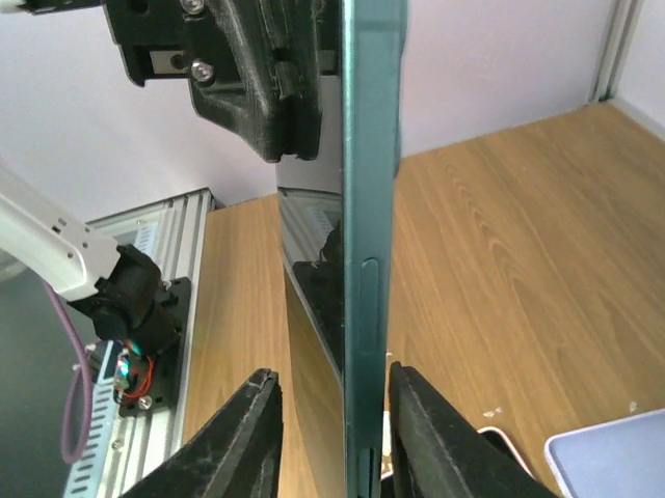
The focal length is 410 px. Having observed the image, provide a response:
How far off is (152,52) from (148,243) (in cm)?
60.0

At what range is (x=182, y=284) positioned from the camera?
59.3 cm

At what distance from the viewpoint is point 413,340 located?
0.458 meters

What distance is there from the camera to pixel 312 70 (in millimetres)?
84

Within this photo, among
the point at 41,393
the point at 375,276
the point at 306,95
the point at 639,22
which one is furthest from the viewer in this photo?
the point at 639,22

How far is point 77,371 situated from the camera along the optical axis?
1.737 ft

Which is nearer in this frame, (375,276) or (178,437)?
(375,276)

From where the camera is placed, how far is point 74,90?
602 millimetres

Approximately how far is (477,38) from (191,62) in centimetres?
62.0

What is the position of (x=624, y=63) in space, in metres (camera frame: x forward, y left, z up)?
(0.656, -0.474, 0.305)

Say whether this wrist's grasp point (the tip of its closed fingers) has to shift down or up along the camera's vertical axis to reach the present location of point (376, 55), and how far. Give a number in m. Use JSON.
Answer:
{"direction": "up", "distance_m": 0.058}

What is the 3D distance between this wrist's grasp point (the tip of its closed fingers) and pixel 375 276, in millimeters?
43

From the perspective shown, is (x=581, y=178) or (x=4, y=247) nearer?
(x=4, y=247)

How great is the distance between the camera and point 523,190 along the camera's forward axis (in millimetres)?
574

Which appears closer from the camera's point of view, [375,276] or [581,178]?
[375,276]

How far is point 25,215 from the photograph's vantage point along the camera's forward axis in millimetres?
358

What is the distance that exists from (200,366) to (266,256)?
0.594 feet

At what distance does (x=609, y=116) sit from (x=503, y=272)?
0.364 m

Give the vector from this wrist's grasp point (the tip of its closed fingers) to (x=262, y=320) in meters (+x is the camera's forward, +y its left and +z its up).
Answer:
(0.431, 0.093, -0.057)

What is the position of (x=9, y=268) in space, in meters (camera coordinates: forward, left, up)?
(0.691, 0.557, -0.030)

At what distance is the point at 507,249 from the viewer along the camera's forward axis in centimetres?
51.1

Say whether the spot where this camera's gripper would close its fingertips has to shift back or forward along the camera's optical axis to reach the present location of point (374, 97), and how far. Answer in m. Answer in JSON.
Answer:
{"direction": "back", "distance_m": 0.042}

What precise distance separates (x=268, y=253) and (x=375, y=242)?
0.555 meters

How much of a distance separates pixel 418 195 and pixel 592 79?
0.393 metres

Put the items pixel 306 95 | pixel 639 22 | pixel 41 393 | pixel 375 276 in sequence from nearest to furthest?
pixel 375 276, pixel 306 95, pixel 41 393, pixel 639 22

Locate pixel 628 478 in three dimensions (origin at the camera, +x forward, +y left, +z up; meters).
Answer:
(0.327, -0.238, -0.185)

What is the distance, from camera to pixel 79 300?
1.365 feet
